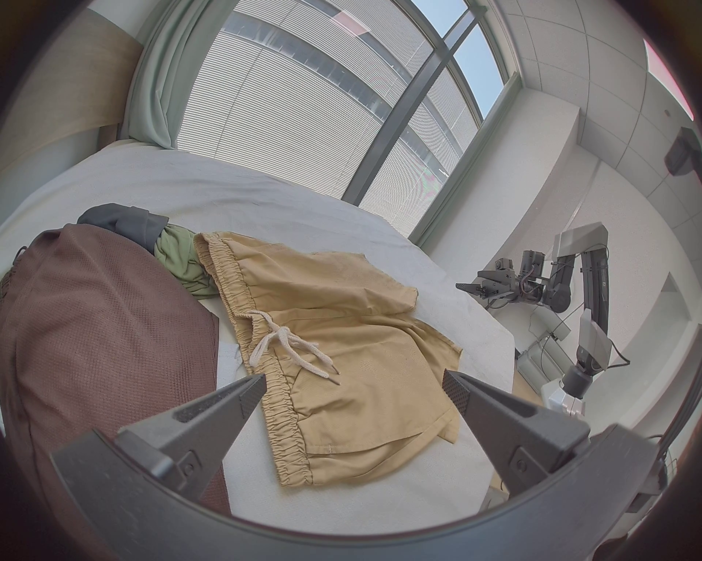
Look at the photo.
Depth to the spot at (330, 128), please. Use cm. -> 105.7
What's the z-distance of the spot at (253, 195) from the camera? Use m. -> 0.560
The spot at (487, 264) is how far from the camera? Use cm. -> 173.6
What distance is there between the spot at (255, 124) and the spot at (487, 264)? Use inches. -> 90.9
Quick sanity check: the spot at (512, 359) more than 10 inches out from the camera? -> yep
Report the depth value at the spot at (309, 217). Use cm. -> 67.2
